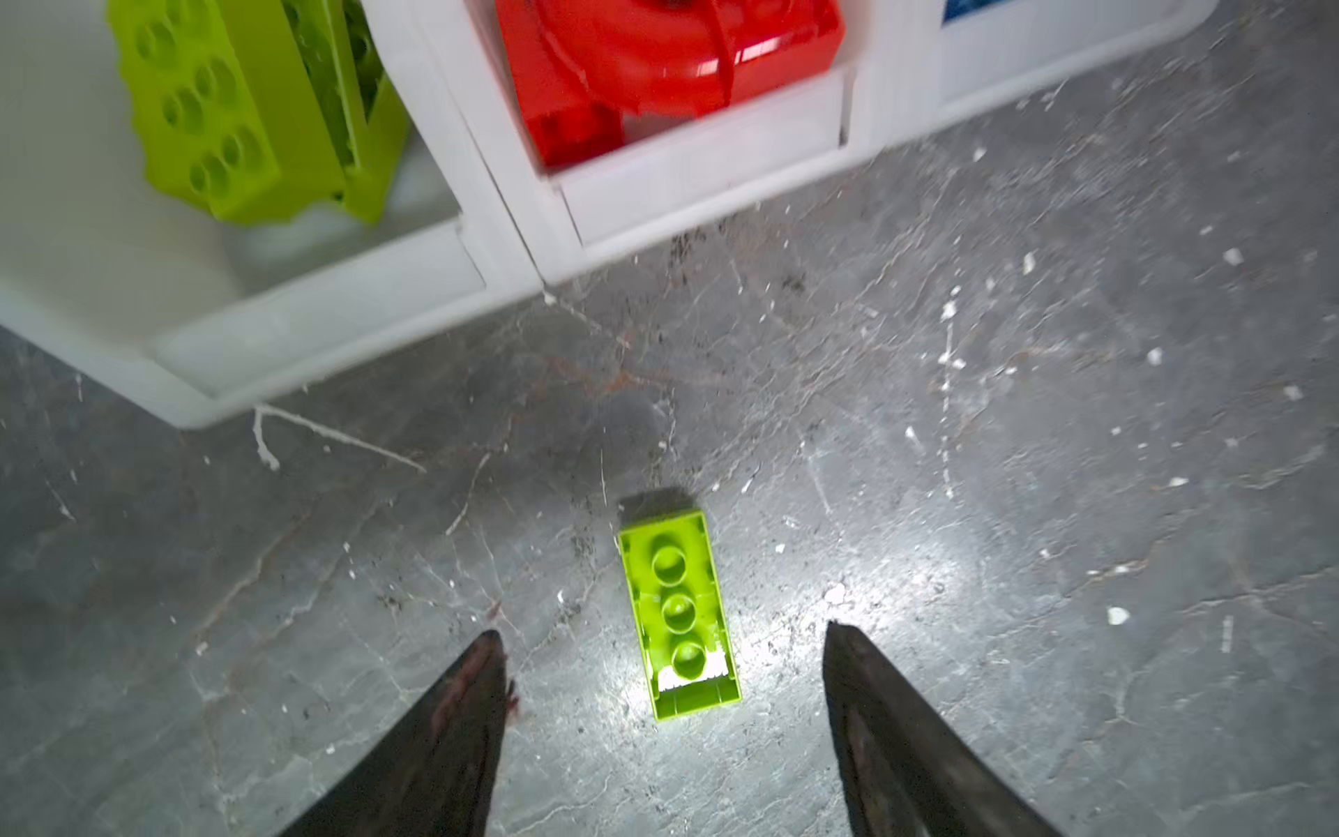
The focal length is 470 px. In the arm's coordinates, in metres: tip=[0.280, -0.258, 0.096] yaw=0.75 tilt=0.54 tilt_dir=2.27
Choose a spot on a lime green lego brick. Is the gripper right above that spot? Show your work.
Lime green lego brick: at (667, 547)
Where the gripper would land: (658, 567)
Gap right in the image ≈ 0.003 m
Gap up in the image ≈ 0.006 m
Image right, in the arm's axes = (cos(yaw), sin(yaw)) = (cos(0.75), sin(0.75)) = (0.732, 0.682)
Image up, in the arm's axes = (-sin(yaw), cos(yaw)) = (-0.682, 0.732)
Move = gap right · image right + gap up · image up = 0.003 · (0.732, 0.682) + 0.006 · (-0.682, 0.732) = (-0.002, 0.006) m
New position = tip + move = (0.280, -0.258) + (-0.002, 0.006) = (0.278, -0.252) m
Distance to move = √((-0.002)² + 0.006²) = 0.006 m
Lined up (within 0.02 m)? 0.006 < 0.02, so yes
